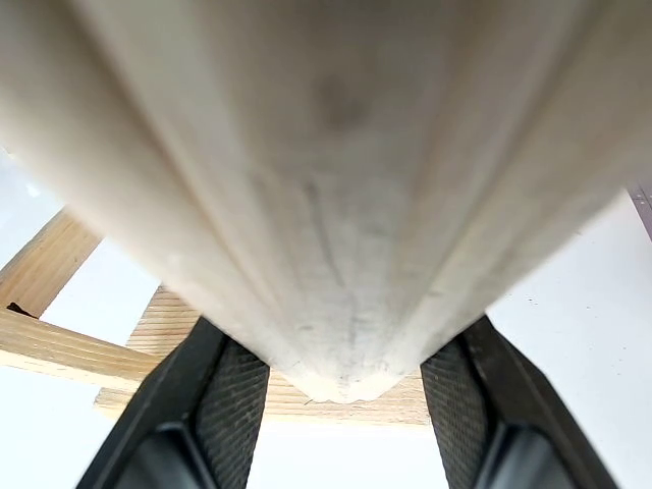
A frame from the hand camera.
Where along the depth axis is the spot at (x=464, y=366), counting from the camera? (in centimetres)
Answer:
6.1 cm
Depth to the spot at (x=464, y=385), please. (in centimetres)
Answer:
6.2 cm
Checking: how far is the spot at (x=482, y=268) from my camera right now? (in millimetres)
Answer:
51 mm
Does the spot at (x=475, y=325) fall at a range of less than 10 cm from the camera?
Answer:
yes
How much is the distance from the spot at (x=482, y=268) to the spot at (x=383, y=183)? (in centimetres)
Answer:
2.5 cm
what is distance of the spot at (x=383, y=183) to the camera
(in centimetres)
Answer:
3.8 cm
